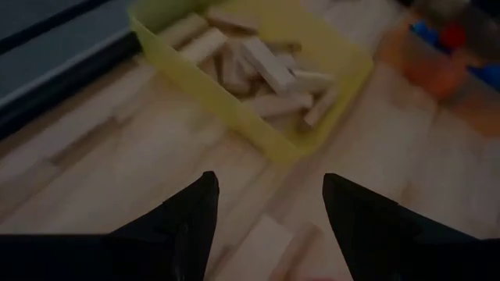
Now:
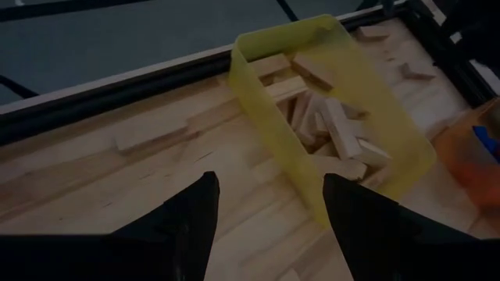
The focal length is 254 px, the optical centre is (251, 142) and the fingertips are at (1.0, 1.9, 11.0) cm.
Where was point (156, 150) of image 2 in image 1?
[90, 148]
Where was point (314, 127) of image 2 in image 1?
[244, 74]
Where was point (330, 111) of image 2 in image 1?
[253, 53]
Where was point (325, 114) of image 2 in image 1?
[250, 58]
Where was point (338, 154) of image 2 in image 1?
[274, 91]
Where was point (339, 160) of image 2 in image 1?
[277, 96]
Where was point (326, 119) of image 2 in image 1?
[253, 62]
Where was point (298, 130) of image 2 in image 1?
[231, 82]
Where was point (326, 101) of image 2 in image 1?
[247, 45]
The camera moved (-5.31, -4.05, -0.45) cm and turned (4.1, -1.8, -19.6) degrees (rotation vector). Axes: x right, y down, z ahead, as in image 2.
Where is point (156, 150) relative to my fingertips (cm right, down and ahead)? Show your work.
Same point in image 1: (90, 148)
Lens distortion: small
With the camera's turn undone = (90, 148) rotated by (-4.1, 1.8, 19.6) degrees = (105, 114)
Disparity in x = 105 − 156 = -51 px
Pixels from centre = 105 − 251 = -146 px
Depth = (focal length × move right − pixels from centre × move ahead) / disparity = (254 × (-5.31) − (-146) × (-0.45)) / (-51) = (-1348.74 − 65.7) / (-51) = -1414.44 / (-51) = 27.7 cm
Right of the camera = (x − centre x) × depth / focal length = (156 − 251) × 27.7 / 254 = -10.4 cm
Down from the camera = (y − centre y) × depth / focal length = (150 − 142) × 27.7 / 254 = 0.9 cm
Offset = (right, down, depth) − fingertips = (-10.4, 0.9, 27.7) − (1.0, 1.9, 11.0) = (-11.4, -1.0, 16.7) cm
Is that point where the fingertips would close? no
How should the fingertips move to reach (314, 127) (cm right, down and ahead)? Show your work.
Same point in image 1: (244, 74)
Lens distortion: small
With the camera's turn undone = (244, 74) rotated by (-4.1, 1.8, 19.6) degrees = (272, 96)
Disparity in x = 272 − 314 = -42 px
Pixels from centre = 272 − 251 = 21 px
Depth = (focal length × move right − pixels from centre × move ahead) / disparity = (254 × (-5.31) − 21 × (-0.45)) / (-42) = (-1348.74 − (-9.45)) / (-42) = -1339.29 / (-42) = 31.9 cm
Right of the camera = (x − centre x) × depth / focal length = (314 − 251) × 31.9 / 254 = 7.9 cm
Down from the camera = (y − centre y) × depth / focal length = (127 − 142) × 31.9 / 254 = -1.9 cm
Offset = (right, down, depth) − fingertips = (7.9, -1.9, 31.9) − (1.0, 1.9, 11.0) = (6.9, -3.8, 20.9) cm
Is that point where the fingertips would close? no
